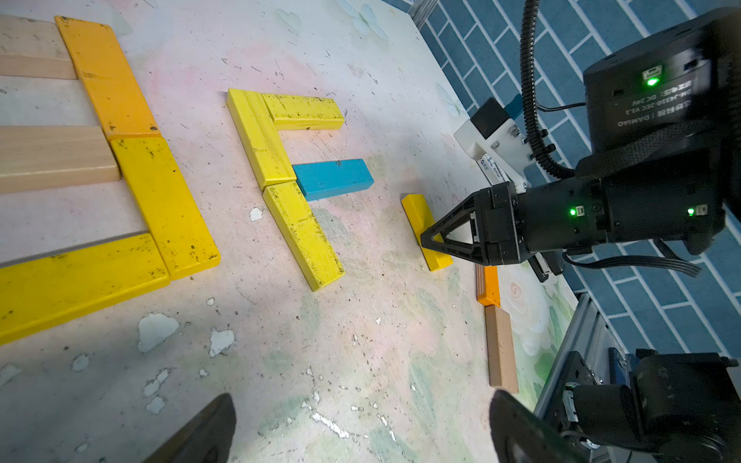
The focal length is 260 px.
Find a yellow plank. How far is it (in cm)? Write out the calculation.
Pixel: (150, 171)
Edges: (135, 138), (198, 271)
Size in the image = sqrt((198 - 135)**2 + (271 - 138)**2) = 147 px
True size ~ 9.1 cm
Depth = focal length * true size / size in the image = 260 * 9.1 / 147 = 16.1 cm
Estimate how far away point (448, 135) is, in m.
0.472
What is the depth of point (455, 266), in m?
0.334
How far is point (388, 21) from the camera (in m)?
0.515
